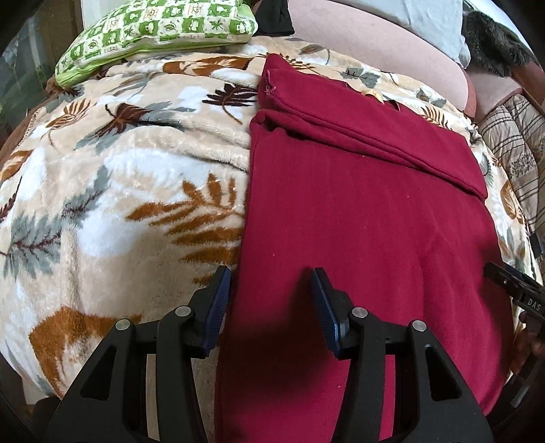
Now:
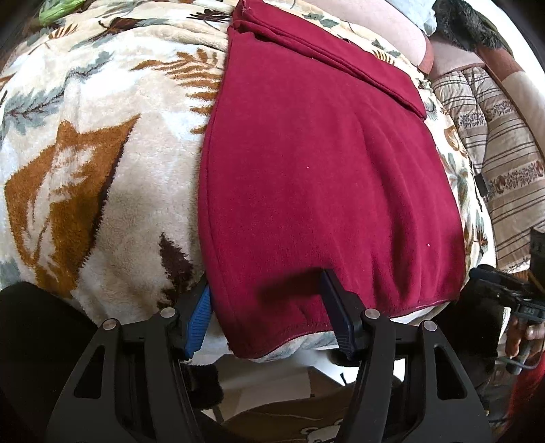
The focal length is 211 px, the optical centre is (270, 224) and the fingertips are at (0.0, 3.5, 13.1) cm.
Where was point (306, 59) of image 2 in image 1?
[352, 159]
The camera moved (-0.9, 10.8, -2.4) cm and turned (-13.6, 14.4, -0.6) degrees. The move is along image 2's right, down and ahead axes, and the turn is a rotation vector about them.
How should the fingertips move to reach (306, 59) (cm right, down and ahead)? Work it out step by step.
Same point in image 1: (352, 159)
Lens distortion: too large to triangulate
Depth ≈ 20.5 cm
Right of the camera ≈ 4.6 cm
Down from the camera ≈ -21.0 cm
From the fingertips = (right, down, depth) − fingertips = (4.6, -21.0, 20.5) − (0.0, 3.5, 13.1) = (4.6, -24.5, 7.4) cm
Between the fingers? no
